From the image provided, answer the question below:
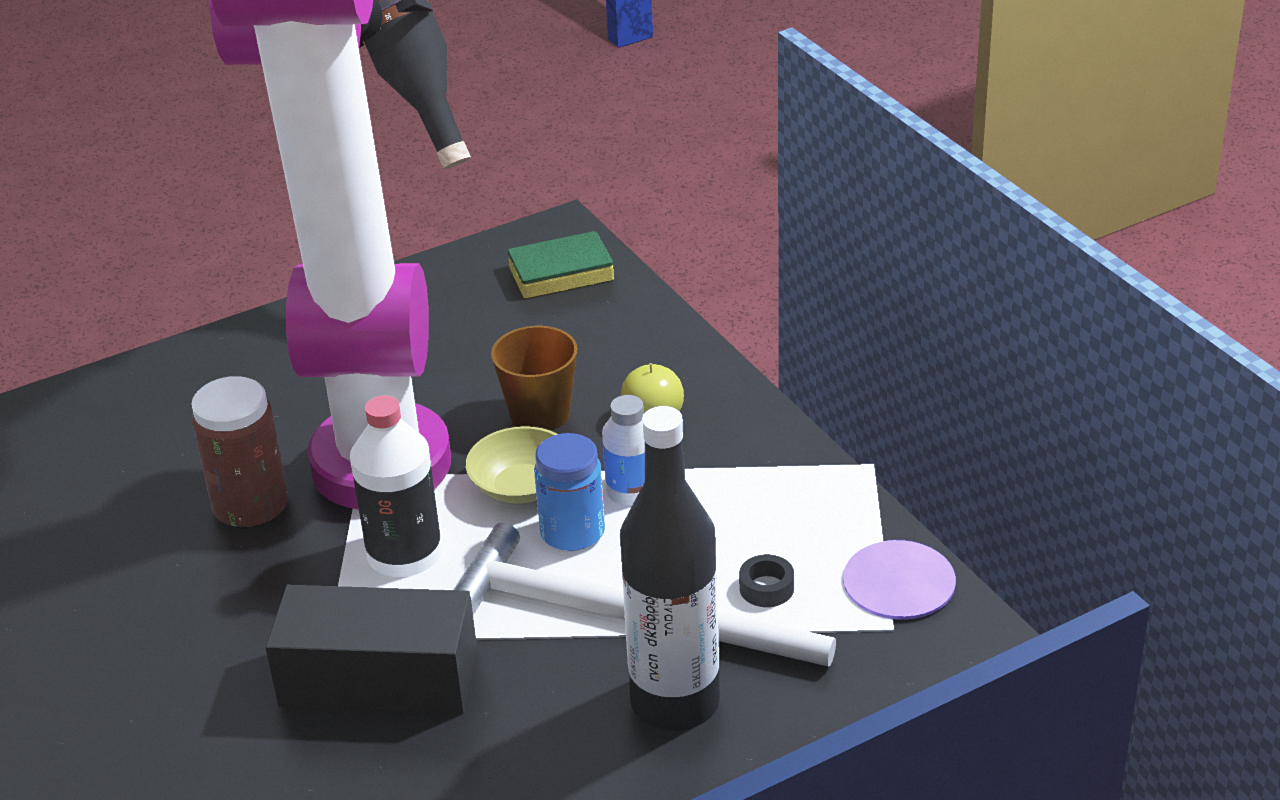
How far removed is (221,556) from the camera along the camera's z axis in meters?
1.89

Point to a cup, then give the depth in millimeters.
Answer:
(536, 375), 1955 millimeters

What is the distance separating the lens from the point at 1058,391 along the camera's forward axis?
2124mm

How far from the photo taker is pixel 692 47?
4339 millimetres

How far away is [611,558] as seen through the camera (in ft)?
6.10

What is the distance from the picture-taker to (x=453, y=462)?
198.1 cm

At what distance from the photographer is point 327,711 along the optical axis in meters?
1.72

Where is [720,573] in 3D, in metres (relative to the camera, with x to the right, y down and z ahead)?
(0.073, 0.157, 1.836)

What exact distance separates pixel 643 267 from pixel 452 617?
2.111 ft

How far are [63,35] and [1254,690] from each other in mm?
3322

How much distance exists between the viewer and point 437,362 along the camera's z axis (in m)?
2.11

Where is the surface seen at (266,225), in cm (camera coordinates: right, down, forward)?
(-70.7, -33.1, 385.1)

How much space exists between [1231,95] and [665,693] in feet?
9.24

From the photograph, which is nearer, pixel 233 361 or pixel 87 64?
pixel 233 361

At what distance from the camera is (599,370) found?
6.855 feet

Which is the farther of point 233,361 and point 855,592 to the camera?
point 233,361

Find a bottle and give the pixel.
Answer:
(670, 588)

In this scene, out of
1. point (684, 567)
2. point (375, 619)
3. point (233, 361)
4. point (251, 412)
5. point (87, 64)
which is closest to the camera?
point (684, 567)

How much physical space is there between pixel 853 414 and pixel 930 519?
174mm
